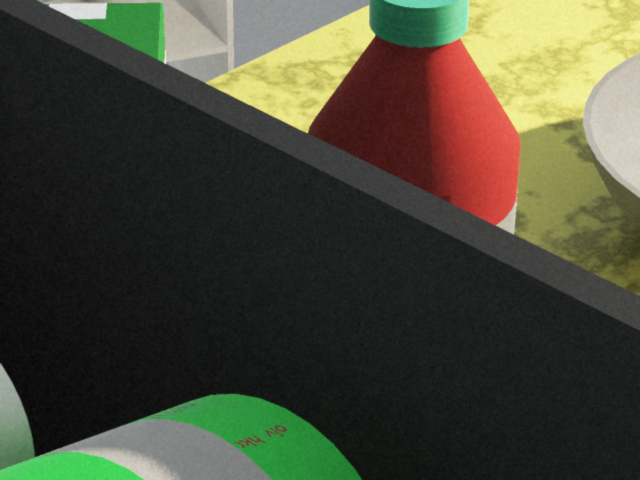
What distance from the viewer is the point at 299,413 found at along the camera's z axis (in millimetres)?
467

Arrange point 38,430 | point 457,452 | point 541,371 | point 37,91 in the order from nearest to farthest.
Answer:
point 541,371 < point 457,452 < point 37,91 < point 38,430

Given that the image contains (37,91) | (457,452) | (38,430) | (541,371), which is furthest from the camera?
(38,430)

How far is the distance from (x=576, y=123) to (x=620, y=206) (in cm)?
12.2

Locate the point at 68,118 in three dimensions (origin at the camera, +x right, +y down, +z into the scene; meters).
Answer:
(-0.061, -0.030, 0.484)

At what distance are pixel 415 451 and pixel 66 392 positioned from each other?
13.3 centimetres

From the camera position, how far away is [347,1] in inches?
113.88

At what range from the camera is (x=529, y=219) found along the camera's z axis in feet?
2.65

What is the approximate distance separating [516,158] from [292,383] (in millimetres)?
173

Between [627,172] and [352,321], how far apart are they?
1.259 feet

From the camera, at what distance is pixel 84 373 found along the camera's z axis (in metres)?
0.53

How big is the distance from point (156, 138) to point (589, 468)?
0.13 m

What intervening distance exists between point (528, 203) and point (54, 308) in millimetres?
334

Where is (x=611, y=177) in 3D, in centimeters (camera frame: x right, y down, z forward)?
(11.0, -2.3, 74.4)

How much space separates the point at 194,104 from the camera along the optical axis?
44.7 cm

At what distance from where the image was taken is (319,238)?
43.4 cm

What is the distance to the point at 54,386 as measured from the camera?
0.54 meters

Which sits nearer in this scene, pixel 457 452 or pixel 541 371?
pixel 541 371

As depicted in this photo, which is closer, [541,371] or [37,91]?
[541,371]

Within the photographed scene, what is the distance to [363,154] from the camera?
0.60 m

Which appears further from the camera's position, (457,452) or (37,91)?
(37,91)

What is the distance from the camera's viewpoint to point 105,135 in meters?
0.47

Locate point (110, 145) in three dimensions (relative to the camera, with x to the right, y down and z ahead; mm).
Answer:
(-50, -23, 476)
